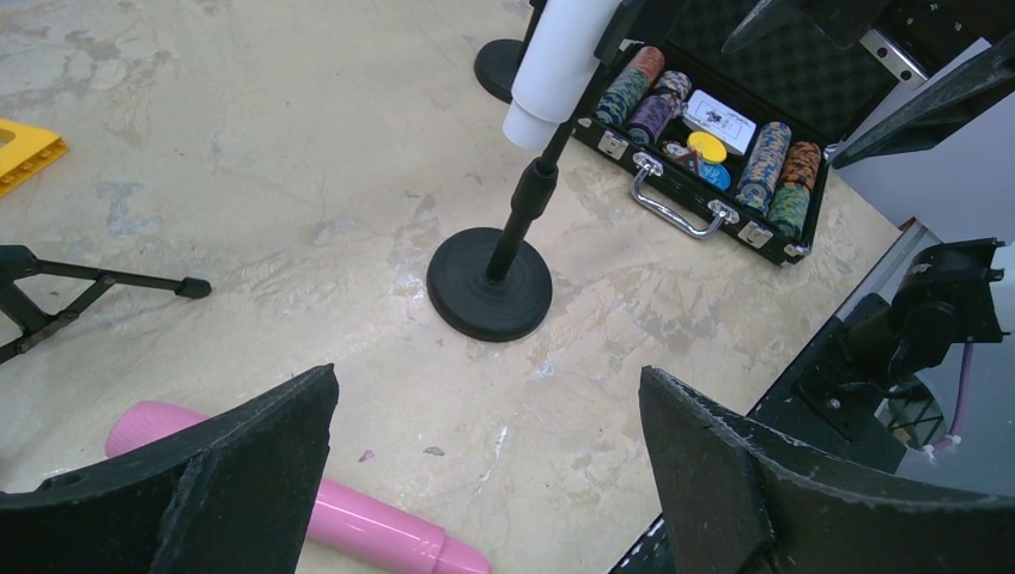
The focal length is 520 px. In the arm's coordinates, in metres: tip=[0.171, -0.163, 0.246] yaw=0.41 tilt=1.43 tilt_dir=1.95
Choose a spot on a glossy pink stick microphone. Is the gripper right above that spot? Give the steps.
Glossy pink stick microphone: at (357, 525)
Going straight down, the gripper lands at: (412, 511)
Error right in the image ≈ -0.032 m
Error up in the image ≈ -0.011 m
Image right, in the arm's axes = (cos(yaw), sin(yaw)) = (cos(0.41), sin(0.41)) = (0.917, 0.399)
Image up, in the arm's axes = (-sin(yaw), cos(yaw)) = (-0.399, 0.917)
Move = error right × image right + error up × image up = -0.032 × (0.917, 0.399) + (-0.011) × (-0.399, 0.917) = (-0.025, -0.023) m
Target = tip + move = (0.171, -0.163) + (-0.025, -0.023) = (0.146, -0.186) m
Length of the move = √((-0.025)² + (-0.023)²) = 0.034 m
Lined up (within 0.02 m)? 0.034 ≥ 0.02, so no
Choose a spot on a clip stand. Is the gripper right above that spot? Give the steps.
Clip stand: at (40, 323)
Going straight down, the gripper lands at: (412, 511)
Error right in the image ≈ -0.241 m
Error up in the image ≈ 0.094 m
Image right, in the arm's axes = (cos(yaw), sin(yaw)) = (cos(0.41), sin(0.41)) = (0.917, 0.399)
Image up, in the arm's axes = (-sin(yaw), cos(yaw)) = (-0.399, 0.917)
Move = error right × image right + error up × image up = -0.241 × (0.917, 0.399) + 0.094 × (-0.399, 0.917) = (-0.259, -0.010) m
Target = tip + move = (0.171, -0.163) + (-0.259, -0.010) = (-0.088, -0.173) m
Length of the move = √((-0.259)² + (-0.010)²) = 0.259 m
Lined up (within 0.02 m)? 0.259 ≥ 0.02, so no
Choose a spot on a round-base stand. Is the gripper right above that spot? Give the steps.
Round-base stand: at (494, 310)
Going straight down, the gripper lands at: (412, 511)
Error right in the image ≈ 0.051 m
Error up in the image ≈ 0.160 m
Image right, in the arm's axes = (cos(yaw), sin(yaw)) = (cos(0.41), sin(0.41)) = (0.917, 0.399)
Image up, in the arm's axes = (-sin(yaw), cos(yaw)) = (-0.399, 0.917)
Move = error right × image right + error up × image up = 0.051 × (0.917, 0.399) + 0.160 × (-0.399, 0.917) = (-0.017, 0.167) m
Target = tip + move = (0.171, -0.163) + (-0.017, 0.167) = (0.154, 0.004) m
Length of the move = √((-0.017)² + 0.167²) = 0.168 m
Lined up (within 0.02 m)? 0.168 ≥ 0.02, so no
